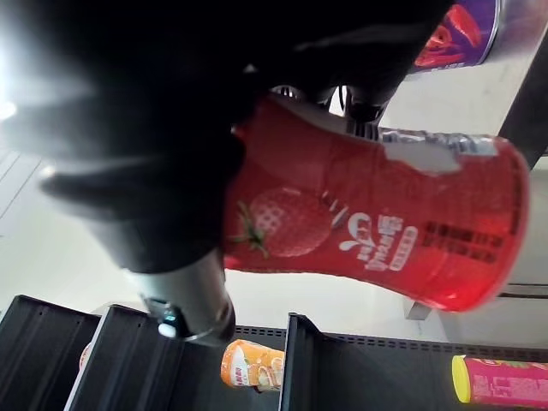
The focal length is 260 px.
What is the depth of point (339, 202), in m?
0.076
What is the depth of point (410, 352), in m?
0.705
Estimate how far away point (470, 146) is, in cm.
8.0
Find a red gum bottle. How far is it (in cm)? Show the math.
Pixel: (378, 227)
Edge pixels: (238, 178), (523, 233)
Apparent size = sqrt((523 - 238)^2 + (233 - 178)^2) = 290 px
Real size ≈ 8.3 cm
Depth = focal length * real size / apparent size = 260 * 8.3 / 290 = 7.4 cm
